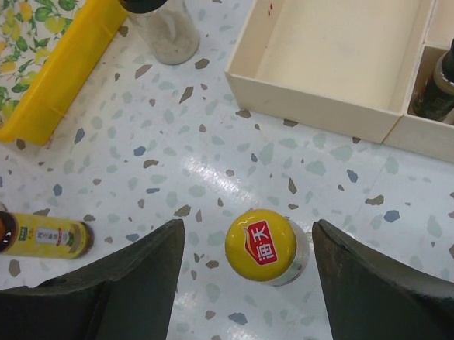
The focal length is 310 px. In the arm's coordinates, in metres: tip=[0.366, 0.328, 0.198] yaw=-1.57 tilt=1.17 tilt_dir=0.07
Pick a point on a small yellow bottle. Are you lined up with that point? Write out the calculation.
Small yellow bottle: at (267, 247)
Where the gripper would land if lowered vertically: (246, 227)
Offset right in the picture ≈ 0.011 m
Offset up in the picture ≈ -0.011 m
Picture right, in the arm's axes = (cos(yaw), sin(yaw)) = (cos(-1.57), sin(-1.57)) = (0.001, -1.000)
Picture up, in the arm's axes = (-sin(yaw), cos(yaw)) = (1.000, 0.001)
Move = offset right × picture right + offset up × picture up = 0.011 × (0.001, -1.000) + (-0.011) × (1.000, 0.001) = (-0.011, -0.011) m
Goal = tip + move = (0.366, 0.328) + (-0.011, -0.011) = (0.355, 0.317) m
Distance to move = √((-0.011)² + (-0.011)²) = 0.016 m
Lined up (within 0.02 m)? 0.016 < 0.02, so yes
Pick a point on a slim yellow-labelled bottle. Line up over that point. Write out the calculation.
Slim yellow-labelled bottle: at (30, 235)
Where the gripper would land if lowered vertically: (246, 227)
Offset right in the picture ≈ -0.211 m
Offset up in the picture ≈ 0.012 m, after correcting for the viewing angle (in raw pixels, the point is below the landing spot)
Picture right, in the arm's axes = (cos(yaw), sin(yaw)) = (cos(-1.57), sin(-1.57)) = (0.001, -1.000)
Picture up, in the arm's axes = (-sin(yaw), cos(yaw)) = (1.000, 0.001)
Move = offset right × picture right + offset up × picture up = -0.211 × (0.001, -1.000) + 0.012 × (1.000, 0.001) = (0.012, 0.211) m
Goal = tip + move = (0.366, 0.328) + (0.012, 0.211) = (0.378, 0.539) m
Distance to move = √(0.012² + 0.211²) = 0.211 m
Lined up before moving (within 0.02 m)? 0.211 ≥ 0.02, so no
